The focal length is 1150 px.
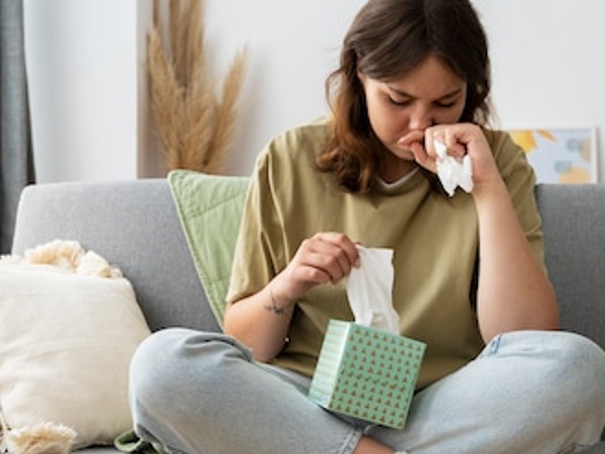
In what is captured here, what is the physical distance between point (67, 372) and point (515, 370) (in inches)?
30.4

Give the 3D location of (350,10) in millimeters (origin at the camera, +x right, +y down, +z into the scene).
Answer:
(154, -698, 3747)

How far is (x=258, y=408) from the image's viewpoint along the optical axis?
1575 mm

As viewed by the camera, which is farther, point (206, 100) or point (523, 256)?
point (206, 100)

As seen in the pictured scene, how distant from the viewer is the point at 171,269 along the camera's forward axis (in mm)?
2252

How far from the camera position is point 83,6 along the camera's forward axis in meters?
3.60

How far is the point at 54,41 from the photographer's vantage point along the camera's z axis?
360cm

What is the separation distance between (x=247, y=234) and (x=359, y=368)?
0.49m

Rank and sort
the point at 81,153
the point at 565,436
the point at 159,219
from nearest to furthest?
the point at 565,436 → the point at 159,219 → the point at 81,153

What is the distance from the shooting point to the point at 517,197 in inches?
79.0

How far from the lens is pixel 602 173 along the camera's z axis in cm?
359

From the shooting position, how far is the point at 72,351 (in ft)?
6.44

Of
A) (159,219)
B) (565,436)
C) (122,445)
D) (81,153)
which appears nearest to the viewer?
(565,436)

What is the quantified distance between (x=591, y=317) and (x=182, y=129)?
182cm

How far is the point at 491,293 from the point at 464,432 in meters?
0.32

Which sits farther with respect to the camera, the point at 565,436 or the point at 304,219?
the point at 304,219

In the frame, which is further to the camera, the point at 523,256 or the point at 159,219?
the point at 159,219

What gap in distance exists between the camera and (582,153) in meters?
3.59

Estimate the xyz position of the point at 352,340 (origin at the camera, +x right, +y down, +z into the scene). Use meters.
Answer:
(0.07, 0.15, 1.55)

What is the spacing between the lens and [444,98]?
6.20ft

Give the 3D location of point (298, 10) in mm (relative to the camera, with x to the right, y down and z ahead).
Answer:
(-12, -700, 3762)

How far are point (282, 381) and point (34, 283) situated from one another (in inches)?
23.4

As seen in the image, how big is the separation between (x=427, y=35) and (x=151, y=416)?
75cm
